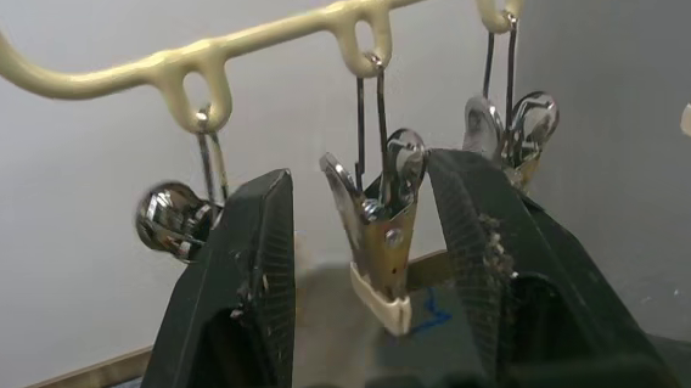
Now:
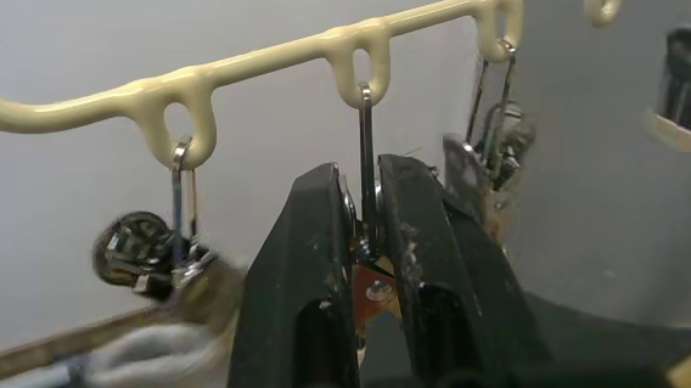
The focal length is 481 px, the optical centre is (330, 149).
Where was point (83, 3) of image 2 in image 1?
[124, 34]
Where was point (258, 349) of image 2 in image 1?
on the gripper
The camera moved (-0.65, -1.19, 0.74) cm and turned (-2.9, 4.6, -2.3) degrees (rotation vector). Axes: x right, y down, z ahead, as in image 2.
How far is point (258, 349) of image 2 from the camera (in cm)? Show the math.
Match in image 1: it moves with the camera, so can't triangulate
Depth by eye ≈ 6.3 cm
